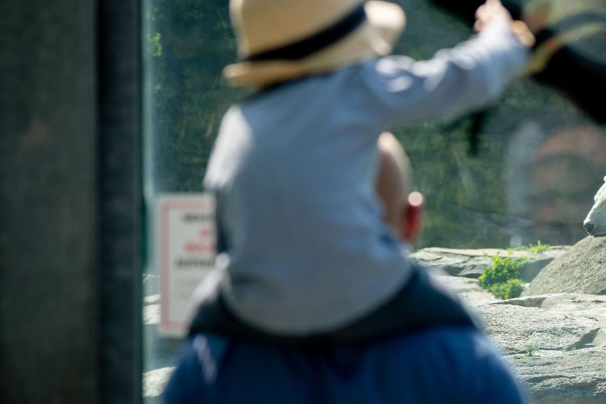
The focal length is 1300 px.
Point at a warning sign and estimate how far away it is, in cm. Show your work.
Pixel: (182, 255)
Edge pixels: (173, 334), (189, 194)
Span in pixels = sqrt((189 - 173)**2 + (334 - 194)**2) = 141 px
True span ~ 27.5 cm
Depth = focal length * true span / span in pixels = 1300 * 27.5 / 141 = 253.5 cm
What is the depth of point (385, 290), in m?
1.830
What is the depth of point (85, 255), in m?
2.240
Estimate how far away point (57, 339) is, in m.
2.250
